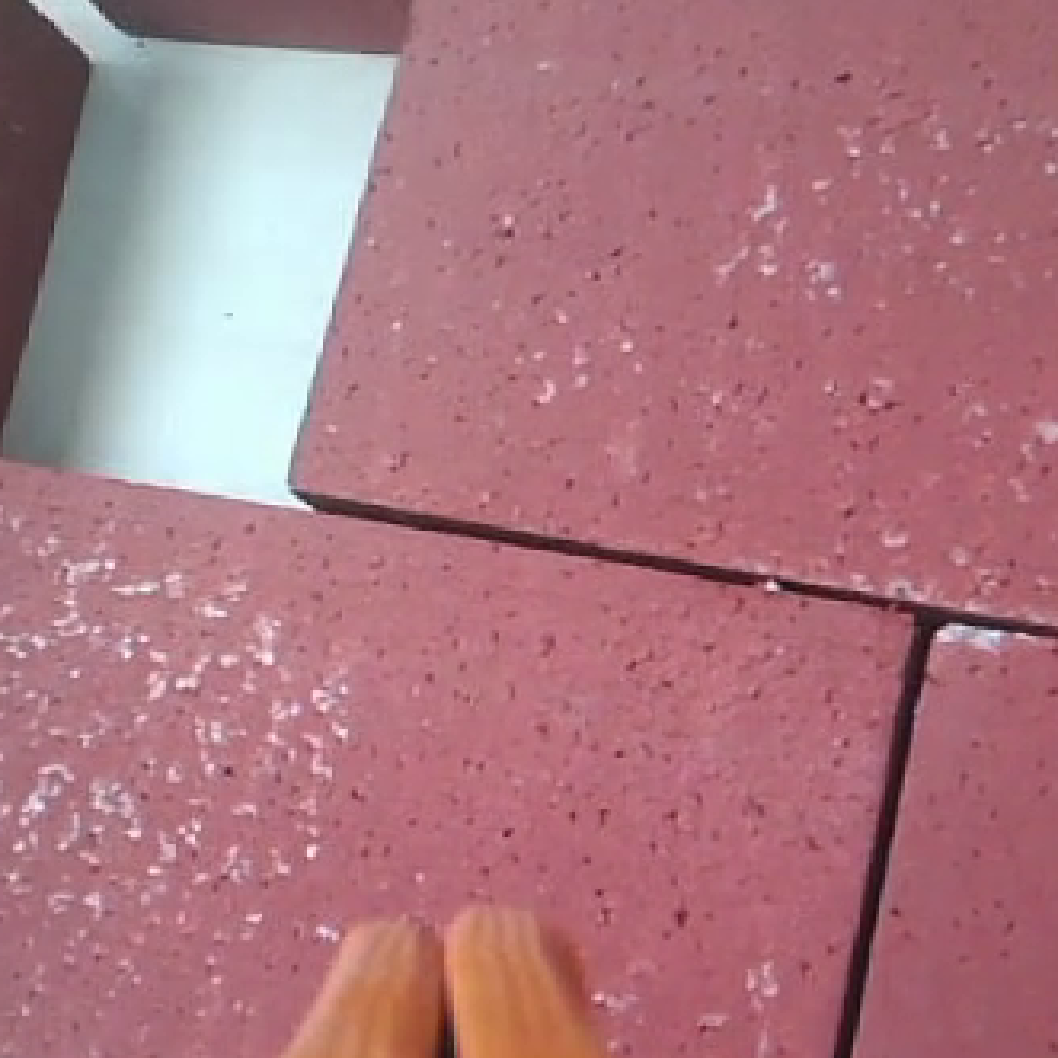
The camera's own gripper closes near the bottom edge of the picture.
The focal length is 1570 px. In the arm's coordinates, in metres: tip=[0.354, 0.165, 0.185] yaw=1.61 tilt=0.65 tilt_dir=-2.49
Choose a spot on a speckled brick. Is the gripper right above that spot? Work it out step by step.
Speckled brick: pixel (244, 749)
Spot straight below the gripper: (805, 953)
Error right in the picture ≈ -0.107 m
Error up in the picture ≈ 0.035 m
Picture right, in the arm's axes = (cos(yaw), sin(yaw)) = (cos(1.61), sin(1.61)) = (-0.039, 0.999)
Picture up, in the arm's axes = (-sin(yaw), cos(yaw)) = (-0.999, -0.039)
Move = error right × picture right + error up × picture up = -0.107 × (-0.039, 0.999) + 0.035 × (-0.999, -0.039) = (-0.031, -0.108) m
Goal = tip + move = (0.354, 0.165) + (-0.031, -0.108) = (0.323, 0.057) m
Length of the move = √((-0.031)² + (-0.108)²) = 0.112 m
Lined up (within 0.02 m)? 0.112 ≥ 0.02, so no
